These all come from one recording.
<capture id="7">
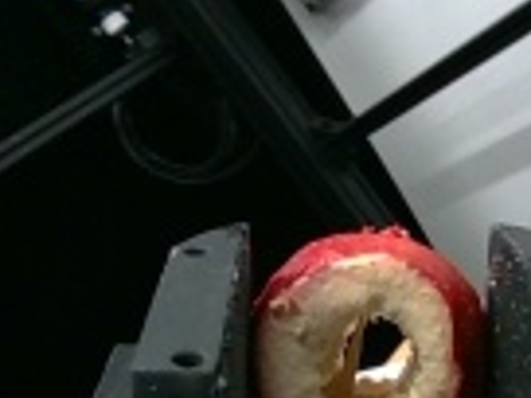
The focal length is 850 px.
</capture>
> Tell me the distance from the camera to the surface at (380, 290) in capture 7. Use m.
approx. 0.10 m
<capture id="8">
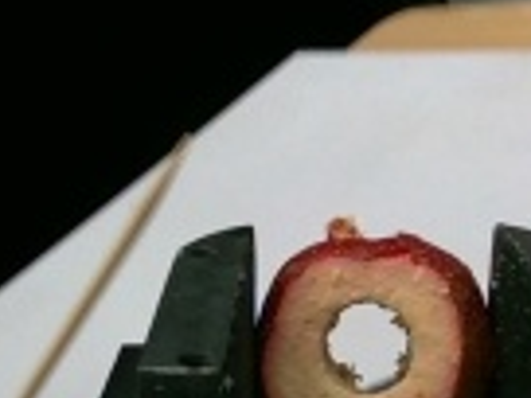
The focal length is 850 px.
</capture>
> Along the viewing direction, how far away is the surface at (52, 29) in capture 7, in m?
approx. 1.55 m
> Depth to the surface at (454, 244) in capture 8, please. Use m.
approx. 0.34 m
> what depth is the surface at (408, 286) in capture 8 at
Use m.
approx. 0.09 m
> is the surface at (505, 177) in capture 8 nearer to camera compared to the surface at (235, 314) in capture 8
no
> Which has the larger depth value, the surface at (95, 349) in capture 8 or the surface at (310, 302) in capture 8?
the surface at (95, 349) in capture 8
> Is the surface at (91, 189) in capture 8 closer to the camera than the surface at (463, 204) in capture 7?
yes
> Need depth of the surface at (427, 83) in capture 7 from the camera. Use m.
approx. 1.37 m
